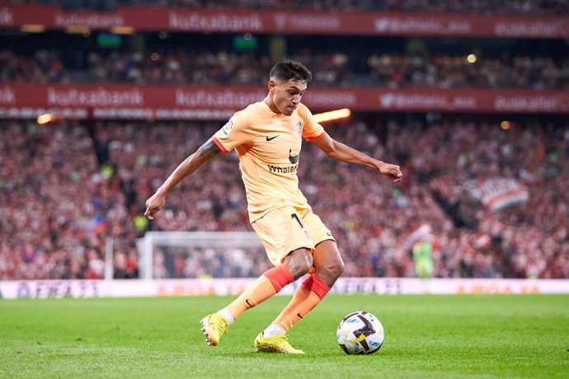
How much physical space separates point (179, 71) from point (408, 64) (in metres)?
10.1

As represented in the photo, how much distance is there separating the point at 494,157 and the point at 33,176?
59.4 ft

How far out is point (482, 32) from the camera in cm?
3956

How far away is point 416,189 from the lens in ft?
117

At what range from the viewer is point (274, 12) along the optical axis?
3825 centimetres

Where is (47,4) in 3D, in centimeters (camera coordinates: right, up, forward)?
(-930, 726, 3628)

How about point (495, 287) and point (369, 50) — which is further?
point (369, 50)

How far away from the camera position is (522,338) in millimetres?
10453

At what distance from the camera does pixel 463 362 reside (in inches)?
301

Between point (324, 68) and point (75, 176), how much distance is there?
1243 cm

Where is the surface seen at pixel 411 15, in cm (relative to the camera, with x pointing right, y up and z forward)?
(530, 730, 3869)

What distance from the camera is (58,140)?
35.2m

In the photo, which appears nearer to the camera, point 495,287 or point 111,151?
point 495,287

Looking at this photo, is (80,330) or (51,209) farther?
(51,209)

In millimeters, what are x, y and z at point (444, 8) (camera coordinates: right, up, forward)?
(6857, 7739, 39531)

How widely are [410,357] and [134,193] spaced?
84.4 feet

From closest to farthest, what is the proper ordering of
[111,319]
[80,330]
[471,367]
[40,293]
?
[471,367], [80,330], [111,319], [40,293]

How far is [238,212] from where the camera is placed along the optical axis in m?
32.8

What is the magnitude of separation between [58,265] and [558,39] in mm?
25295

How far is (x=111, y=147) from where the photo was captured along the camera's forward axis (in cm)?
3550

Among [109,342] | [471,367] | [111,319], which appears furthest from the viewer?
[111,319]

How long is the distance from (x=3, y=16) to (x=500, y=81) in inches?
819

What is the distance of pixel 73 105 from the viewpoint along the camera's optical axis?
36.2m
